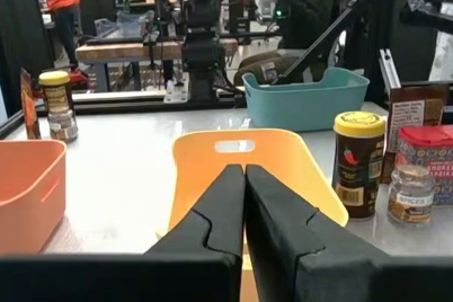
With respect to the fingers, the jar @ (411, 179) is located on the right.
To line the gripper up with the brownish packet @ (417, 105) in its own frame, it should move 22.5 centimetres to the right and 7.3 centimetres down.
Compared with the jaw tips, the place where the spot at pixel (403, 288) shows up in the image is lower.
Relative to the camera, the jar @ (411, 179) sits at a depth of 36.0 centimetres.
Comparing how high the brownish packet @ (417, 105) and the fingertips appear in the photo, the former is higher.
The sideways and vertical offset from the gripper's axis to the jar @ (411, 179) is 18.6 centimetres to the right and 12.3 centimetres down.
